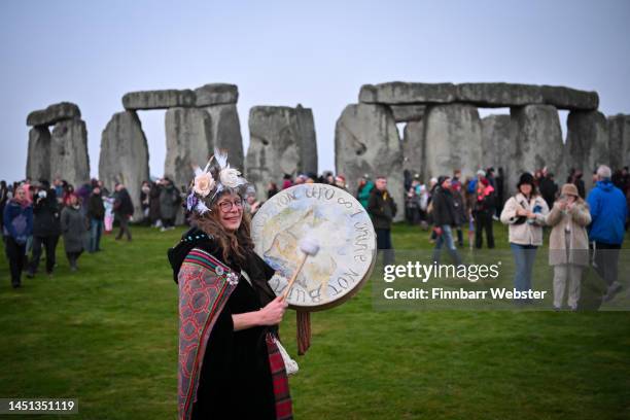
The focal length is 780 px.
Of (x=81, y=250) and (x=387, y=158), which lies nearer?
(x=81, y=250)

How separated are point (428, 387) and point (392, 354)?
1238 millimetres

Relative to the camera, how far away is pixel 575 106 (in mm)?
26531

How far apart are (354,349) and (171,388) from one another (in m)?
2.23

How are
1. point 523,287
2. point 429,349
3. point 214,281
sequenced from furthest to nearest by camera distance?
1. point 523,287
2. point 429,349
3. point 214,281

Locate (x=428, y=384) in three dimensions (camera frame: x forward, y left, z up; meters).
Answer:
(7.13, -1.04, -1.59)

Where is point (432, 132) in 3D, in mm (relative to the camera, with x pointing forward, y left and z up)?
(24969, -3767, 2484)

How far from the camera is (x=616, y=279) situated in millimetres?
10977

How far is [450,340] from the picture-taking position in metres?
8.90

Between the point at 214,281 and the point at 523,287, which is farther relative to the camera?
the point at 523,287

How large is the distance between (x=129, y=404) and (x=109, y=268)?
901 cm

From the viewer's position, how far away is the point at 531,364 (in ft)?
25.4

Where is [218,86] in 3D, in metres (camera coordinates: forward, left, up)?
(27.28, 3.36, 4.30)

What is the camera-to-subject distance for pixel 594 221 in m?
10.5

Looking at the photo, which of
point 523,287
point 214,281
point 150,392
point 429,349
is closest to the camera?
point 214,281

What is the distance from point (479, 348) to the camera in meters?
8.48

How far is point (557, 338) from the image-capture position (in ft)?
29.1

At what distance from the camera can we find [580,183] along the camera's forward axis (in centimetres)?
2230

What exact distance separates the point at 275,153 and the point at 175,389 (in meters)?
19.9

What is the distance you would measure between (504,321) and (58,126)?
24.2m

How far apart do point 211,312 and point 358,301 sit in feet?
25.8

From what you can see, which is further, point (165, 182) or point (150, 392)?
point (165, 182)

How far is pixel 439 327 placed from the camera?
31.5 feet
